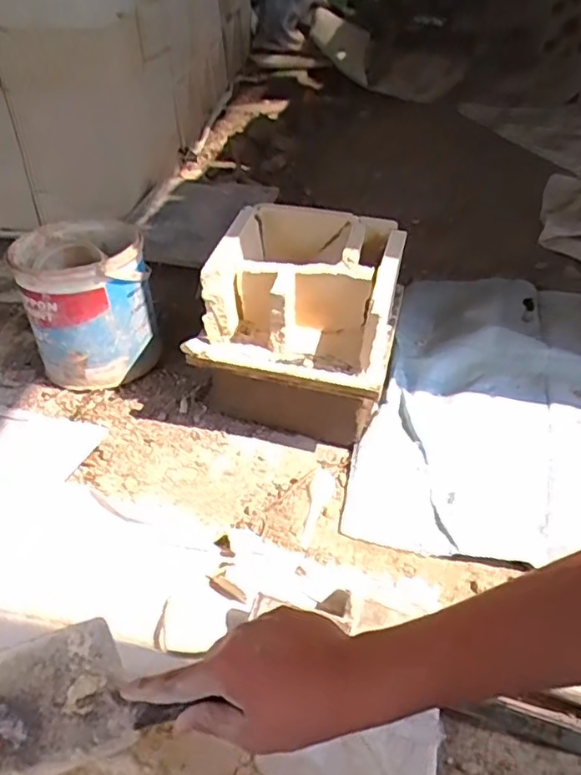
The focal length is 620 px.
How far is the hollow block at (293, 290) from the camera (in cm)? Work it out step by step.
Edge pixels: (200, 273), (393, 313)
Physical size ≈ 25.0 cm
Apparent size = √((393 − 200)² + (313 − 273)²) = 197 px
Depth = focal length × physical size / apparent size = 620 × 25.0 / 197 = 78.7 cm
